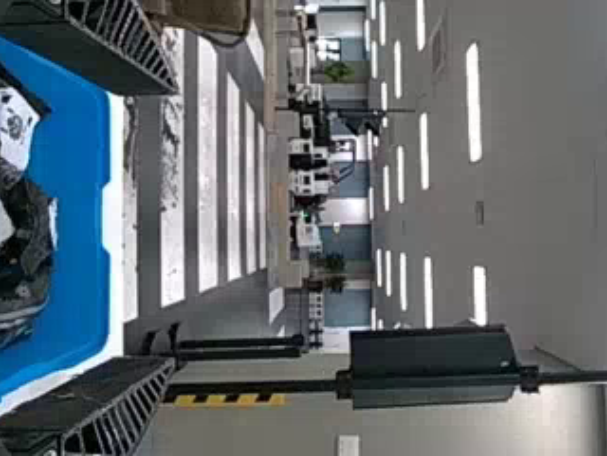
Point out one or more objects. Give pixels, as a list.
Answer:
- packets (16, 219)

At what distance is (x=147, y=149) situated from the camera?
8.215 feet

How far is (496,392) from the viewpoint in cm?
167.4

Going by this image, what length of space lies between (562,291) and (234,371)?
87.86 inches

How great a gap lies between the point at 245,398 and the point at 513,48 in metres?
3.340

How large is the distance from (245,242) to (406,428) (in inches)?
121.41

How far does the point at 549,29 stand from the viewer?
2.721 meters

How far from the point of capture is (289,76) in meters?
7.990

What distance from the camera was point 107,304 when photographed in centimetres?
50.1

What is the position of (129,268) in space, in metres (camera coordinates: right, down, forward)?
(-0.911, 0.215, 2.230)

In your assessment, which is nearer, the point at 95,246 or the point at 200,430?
the point at 95,246

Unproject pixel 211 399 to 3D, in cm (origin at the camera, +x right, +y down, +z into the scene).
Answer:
(-52.8, 99.5, 241.5)

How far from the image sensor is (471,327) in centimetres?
178.2

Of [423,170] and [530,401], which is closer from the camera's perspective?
[530,401]

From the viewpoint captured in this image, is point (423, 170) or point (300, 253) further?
point (300, 253)

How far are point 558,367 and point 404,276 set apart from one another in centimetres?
572.2

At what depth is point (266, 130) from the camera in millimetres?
6575

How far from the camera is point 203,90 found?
3561mm
